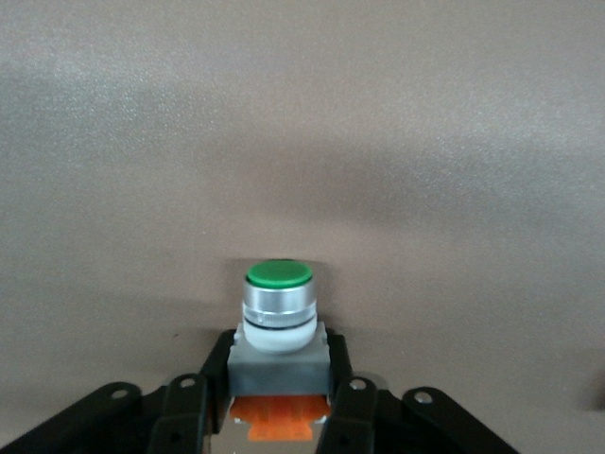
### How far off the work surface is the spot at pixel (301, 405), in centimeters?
2.5

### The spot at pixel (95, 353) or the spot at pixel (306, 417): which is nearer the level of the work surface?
spot at pixel (95, 353)

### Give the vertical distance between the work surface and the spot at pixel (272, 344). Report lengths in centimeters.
2.3

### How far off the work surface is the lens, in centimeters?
14.0

